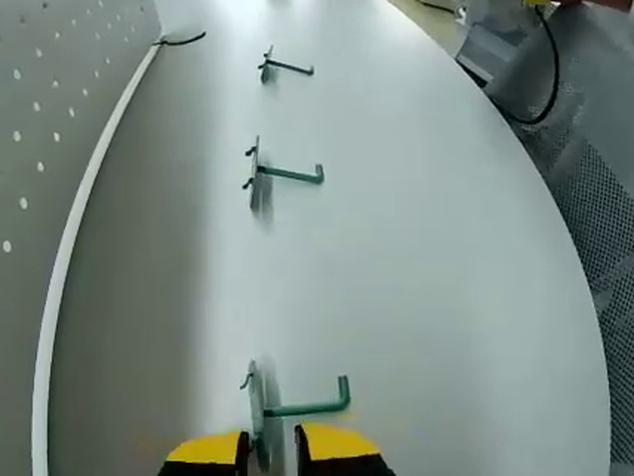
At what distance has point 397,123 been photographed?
0.22m

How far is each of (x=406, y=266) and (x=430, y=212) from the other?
1.65 inches

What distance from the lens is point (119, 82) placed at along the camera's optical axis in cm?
21.1

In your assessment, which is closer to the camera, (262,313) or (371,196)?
(262,313)

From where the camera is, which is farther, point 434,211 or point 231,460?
point 434,211

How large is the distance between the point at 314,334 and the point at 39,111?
0.19 m

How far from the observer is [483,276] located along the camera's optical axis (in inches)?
6.32

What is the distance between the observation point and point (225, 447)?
0.08 meters

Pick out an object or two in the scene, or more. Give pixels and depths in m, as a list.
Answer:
- white table (442,292): 0.153 m

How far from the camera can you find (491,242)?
0.17 metres

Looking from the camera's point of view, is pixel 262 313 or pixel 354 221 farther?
pixel 354 221

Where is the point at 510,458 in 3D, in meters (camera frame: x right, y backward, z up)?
(0.106, -0.108, -0.104)

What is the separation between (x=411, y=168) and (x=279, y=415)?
0.539 ft

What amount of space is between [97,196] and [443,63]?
0.37 m

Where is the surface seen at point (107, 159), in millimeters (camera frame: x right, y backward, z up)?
(-149, -188, 64)

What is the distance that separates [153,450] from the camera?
0.325 ft

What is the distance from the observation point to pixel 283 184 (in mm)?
180

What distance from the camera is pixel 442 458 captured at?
0.357ft
